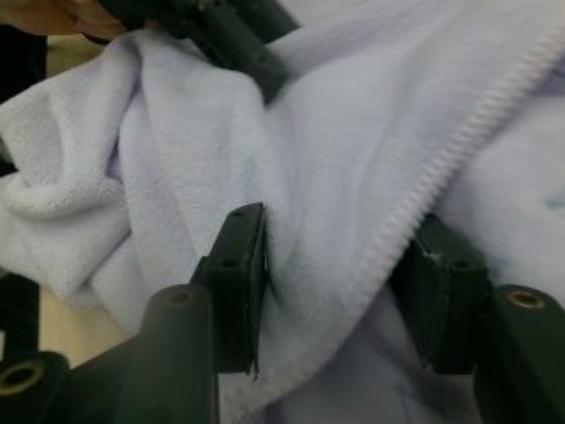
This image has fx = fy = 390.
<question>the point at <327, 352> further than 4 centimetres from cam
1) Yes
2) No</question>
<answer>1)</answer>
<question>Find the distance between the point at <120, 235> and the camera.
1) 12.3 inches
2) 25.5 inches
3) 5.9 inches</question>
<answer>3)</answer>
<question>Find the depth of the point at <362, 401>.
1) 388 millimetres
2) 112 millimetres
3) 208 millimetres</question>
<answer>2)</answer>
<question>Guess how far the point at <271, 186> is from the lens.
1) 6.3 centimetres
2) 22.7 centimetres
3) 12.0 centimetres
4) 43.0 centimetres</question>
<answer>3)</answer>
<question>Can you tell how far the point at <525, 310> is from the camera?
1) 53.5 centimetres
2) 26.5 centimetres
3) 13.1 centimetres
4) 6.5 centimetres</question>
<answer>4)</answer>
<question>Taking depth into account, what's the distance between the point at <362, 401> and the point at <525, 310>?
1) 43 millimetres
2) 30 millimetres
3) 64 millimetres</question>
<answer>3)</answer>
